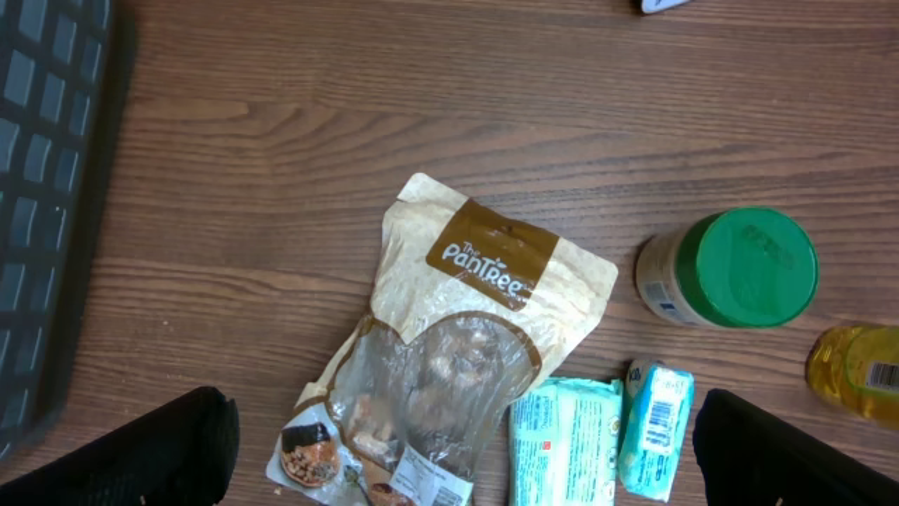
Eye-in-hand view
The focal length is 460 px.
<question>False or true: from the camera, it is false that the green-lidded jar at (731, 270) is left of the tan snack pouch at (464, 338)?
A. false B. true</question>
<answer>B</answer>
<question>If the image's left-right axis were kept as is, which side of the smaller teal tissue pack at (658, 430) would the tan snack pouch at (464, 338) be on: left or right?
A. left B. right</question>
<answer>A</answer>
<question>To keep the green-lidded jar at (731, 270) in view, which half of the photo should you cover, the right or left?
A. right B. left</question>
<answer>B</answer>
